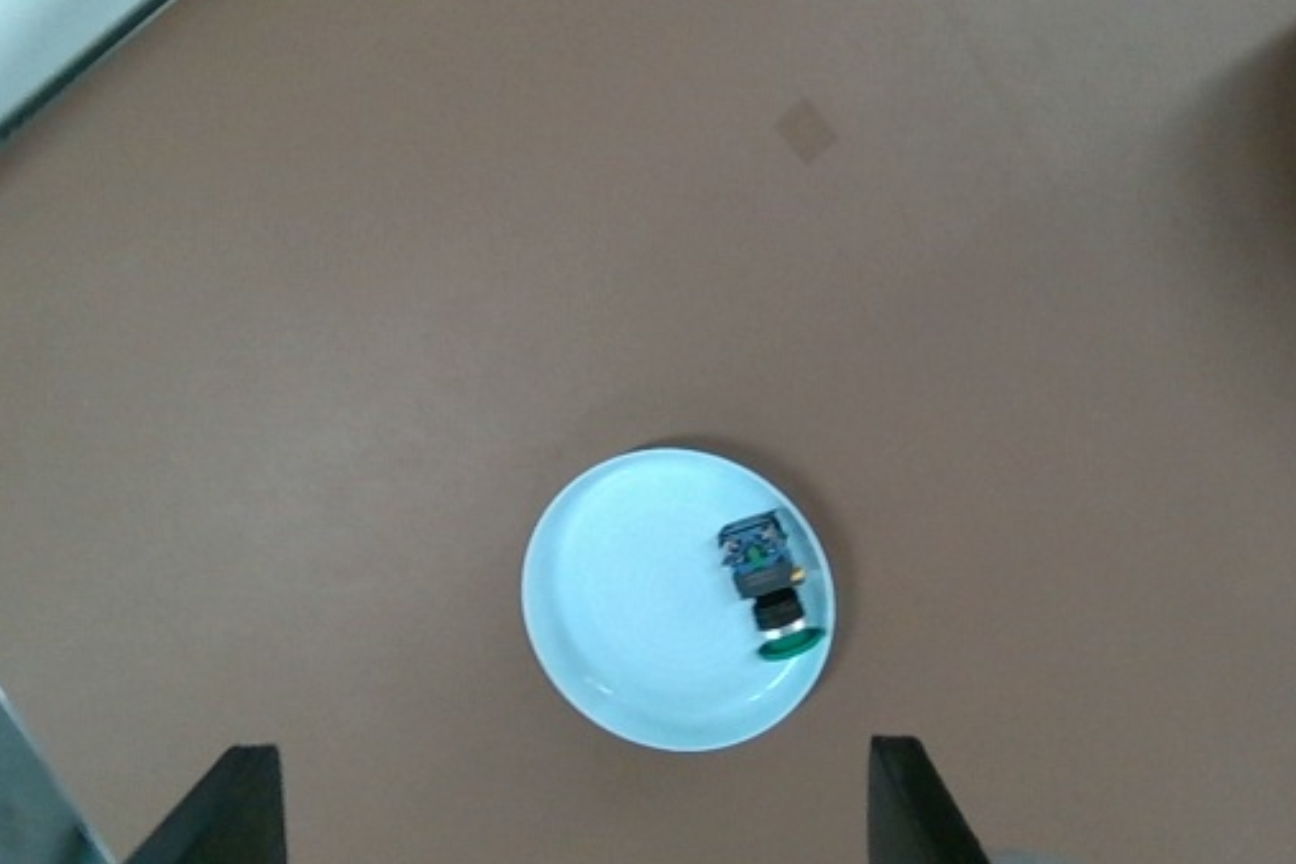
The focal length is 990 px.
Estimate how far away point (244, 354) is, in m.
0.627
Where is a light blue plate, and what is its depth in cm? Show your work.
Location: (640, 622)
Edge pixels: (567, 488), (789, 710)
Apparent size = sqrt((789 - 567)**2 + (710 - 488)**2) = 314 px
True size ~ 18.3 cm
Distance = focal length * true size / apparent size = 990 * 18.3 / 314 = 57.7 cm
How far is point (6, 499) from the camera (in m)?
0.681
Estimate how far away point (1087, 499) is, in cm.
53.6
